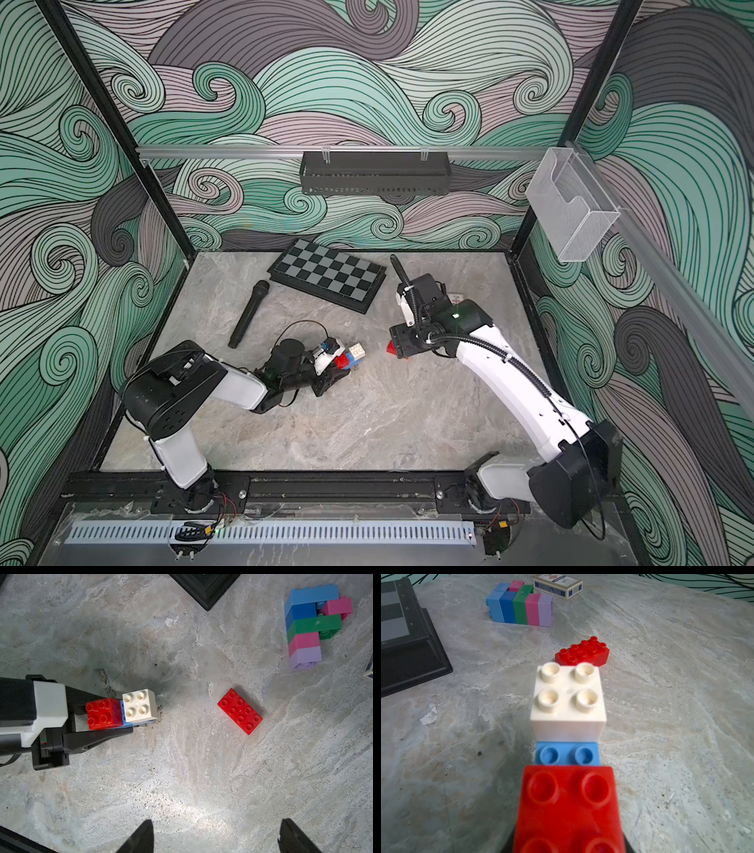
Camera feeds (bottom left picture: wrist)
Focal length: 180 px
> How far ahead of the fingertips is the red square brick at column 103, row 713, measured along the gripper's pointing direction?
143 mm
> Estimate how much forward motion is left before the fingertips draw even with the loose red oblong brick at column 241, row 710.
183 mm
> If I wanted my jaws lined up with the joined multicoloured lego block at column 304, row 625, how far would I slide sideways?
right 122 mm
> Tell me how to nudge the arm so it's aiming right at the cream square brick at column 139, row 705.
left 96 mm; up 5 mm
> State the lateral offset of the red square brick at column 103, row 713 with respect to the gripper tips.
left 137 mm
